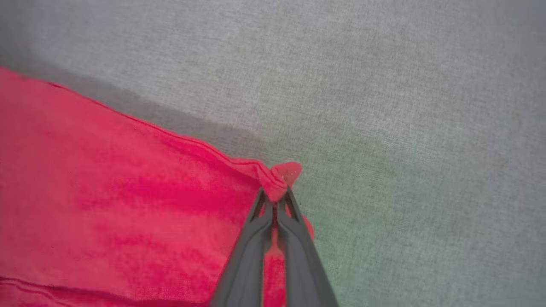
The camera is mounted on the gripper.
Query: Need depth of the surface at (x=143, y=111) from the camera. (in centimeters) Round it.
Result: 18 centimeters
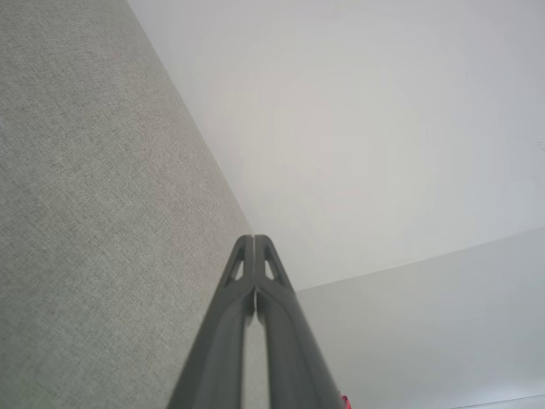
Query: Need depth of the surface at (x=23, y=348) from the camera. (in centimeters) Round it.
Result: 13 centimeters
